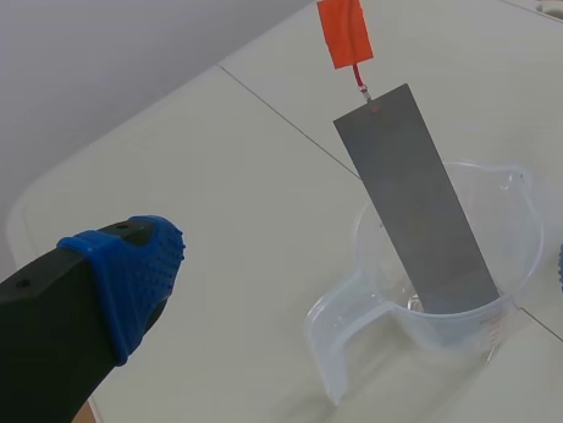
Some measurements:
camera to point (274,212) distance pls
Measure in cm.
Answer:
roughly 40.1 centimeters
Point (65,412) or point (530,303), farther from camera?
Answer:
point (530,303)
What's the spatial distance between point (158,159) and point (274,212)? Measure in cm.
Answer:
roughly 15.6 centimeters
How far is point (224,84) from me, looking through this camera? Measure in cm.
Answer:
roughly 53.6 centimeters
